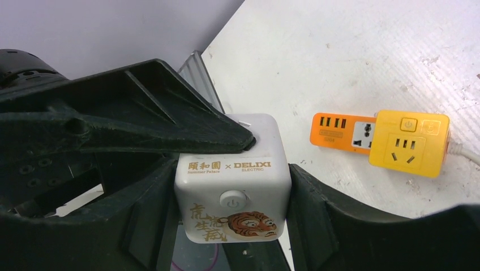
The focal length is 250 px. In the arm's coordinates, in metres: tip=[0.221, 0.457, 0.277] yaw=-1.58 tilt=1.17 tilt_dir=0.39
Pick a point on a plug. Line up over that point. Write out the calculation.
Plug: pixel (412, 132)
Spot straight below the gripper: (363, 167)
Gap right in the picture ≈ 0.071 m
Gap up in the picture ≈ 0.033 m
Picture right, in the arm's axes = (cos(yaw), sin(yaw)) = (cos(-1.58), sin(-1.58)) = (-0.009, -1.000)
Picture up, in the arm's axes = (-sin(yaw), cos(yaw)) = (1.000, -0.009)
Move = gap right · picture right + gap up · picture up = 0.071 · (-0.009, -1.000) + 0.033 · (1.000, -0.009) = (0.032, -0.071) m
New position = tip + move = (0.221, 0.457) + (0.032, -0.071) = (0.253, 0.386) m
Length of the move = √(0.032² + (-0.071)²) = 0.078 m
Already lined up (within 0.02 m)? 0.078 ≥ 0.02, so no
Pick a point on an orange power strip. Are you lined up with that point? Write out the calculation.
Orange power strip: pixel (342, 132)
Spot straight below the gripper: (363, 167)
Gap right in the picture ≈ -0.016 m
Gap up in the picture ≈ 0.048 m
Picture right, in the arm's axes = (cos(yaw), sin(yaw)) = (cos(-1.58), sin(-1.58)) = (-0.009, -1.000)
Picture up, in the arm's axes = (-sin(yaw), cos(yaw)) = (1.000, -0.009)
Move = gap right · picture right + gap up · picture up = -0.016 · (-0.009, -1.000) + 0.048 · (1.000, -0.009) = (0.048, 0.016) m
New position = tip + move = (0.221, 0.457) + (0.048, 0.016) = (0.269, 0.473) m
Length of the move = √(0.048² + 0.016²) = 0.051 m
Lined up (within 0.02 m)? 0.051 ≥ 0.02, so no
